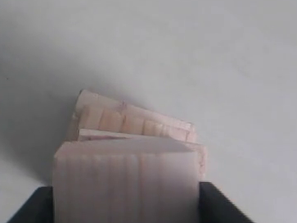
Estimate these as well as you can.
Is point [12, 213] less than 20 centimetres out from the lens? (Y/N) N
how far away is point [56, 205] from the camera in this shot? The depth of point [56, 205] is 10.4 centimetres.
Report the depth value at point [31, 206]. Seen from the camera, point [31, 206] lies at a depth of 10.0 centimetres.
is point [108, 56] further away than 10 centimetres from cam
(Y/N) Y
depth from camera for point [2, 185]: As far as I can tell, point [2, 185] is 31.7 centimetres from the camera.
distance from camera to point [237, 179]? The scene depth at point [237, 179] is 34.8 centimetres.
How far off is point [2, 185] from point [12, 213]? Measured in 3D, the distance from point [12, 213] to point [2, 185] is 2.4 centimetres.
